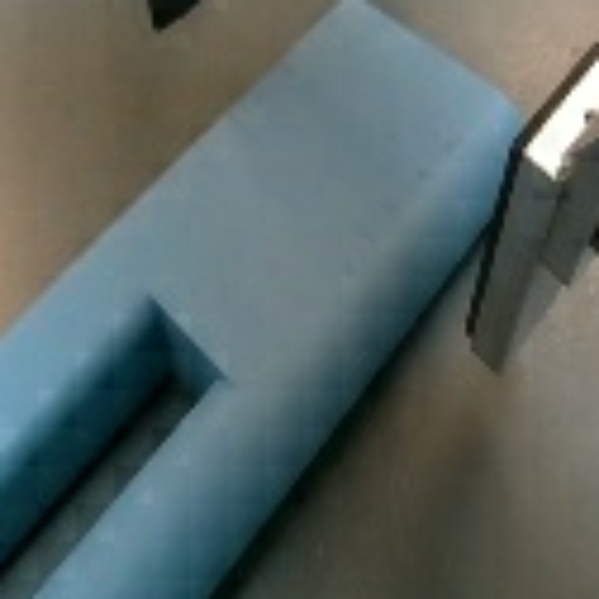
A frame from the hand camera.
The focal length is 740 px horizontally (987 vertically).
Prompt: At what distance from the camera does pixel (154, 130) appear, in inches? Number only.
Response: 7.2

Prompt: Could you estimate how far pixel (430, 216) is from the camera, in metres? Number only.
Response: 0.142

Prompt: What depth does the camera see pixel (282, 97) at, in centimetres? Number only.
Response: 15.7

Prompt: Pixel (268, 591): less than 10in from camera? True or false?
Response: True.

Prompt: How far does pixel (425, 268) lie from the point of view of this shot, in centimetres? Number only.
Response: 14.2

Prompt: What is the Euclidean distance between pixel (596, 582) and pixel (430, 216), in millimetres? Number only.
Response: 57

